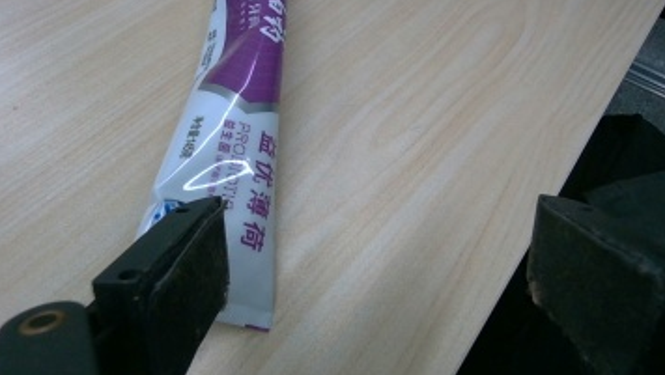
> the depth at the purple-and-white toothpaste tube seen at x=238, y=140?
The purple-and-white toothpaste tube seen at x=238, y=140 sits about 0.125 m away.
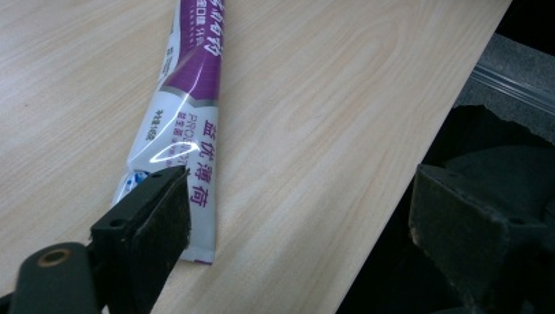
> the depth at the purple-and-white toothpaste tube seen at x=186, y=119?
The purple-and-white toothpaste tube seen at x=186, y=119 sits about 0.127 m away.
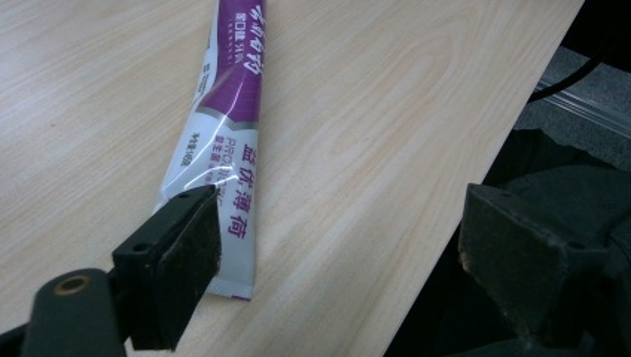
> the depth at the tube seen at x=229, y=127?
The tube seen at x=229, y=127 sits about 0.132 m away.
